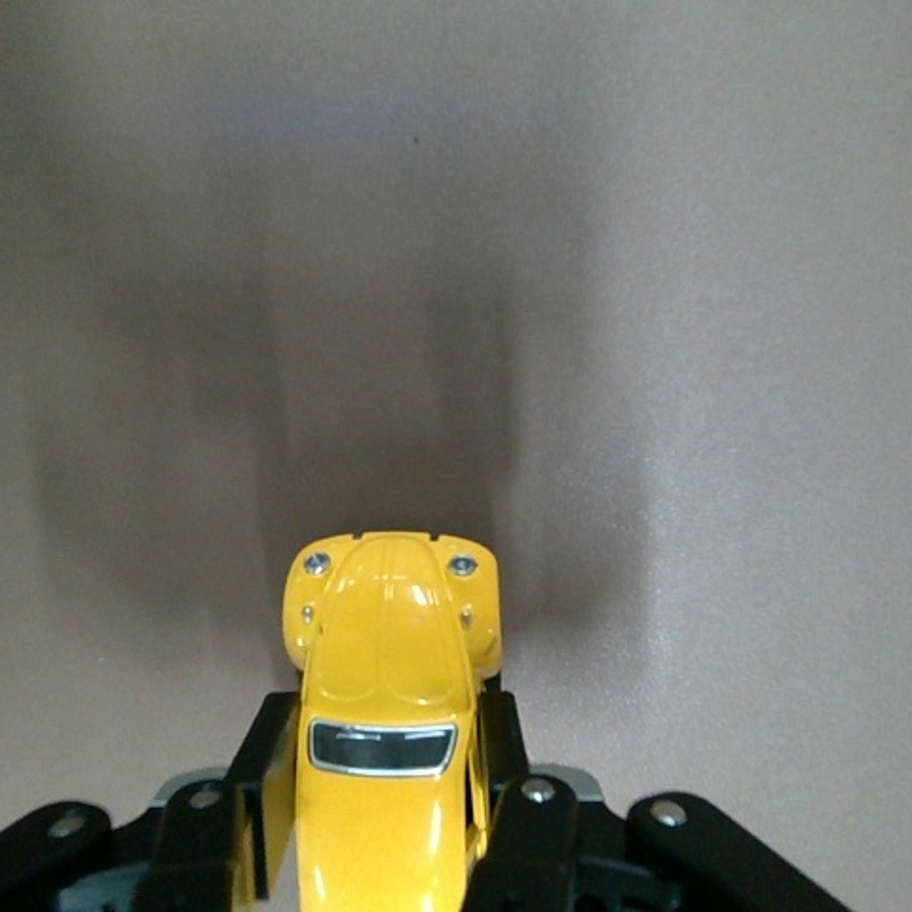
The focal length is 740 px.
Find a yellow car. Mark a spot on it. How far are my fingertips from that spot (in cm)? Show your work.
Where the fingertips would meet: at (391, 726), depth ~ 16.4 cm
Yellow car: at (390, 612), depth ~ 14.3 cm
Forward = object depth - fingertip depth = 14.3 - 16.4 = -2.1 cm
Right of the fingertips ~ 0.1 cm
Down from the fingertips ~ -3.0 cm
Straight-line distance = sqrt(forward**2 + right**2 + down**2) = sqrt((-2.1)**2 + 0.1**2 + (-3.0)**2) = 3.7 cm
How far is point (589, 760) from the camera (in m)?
0.17
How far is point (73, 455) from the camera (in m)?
0.17
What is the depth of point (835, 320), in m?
0.16
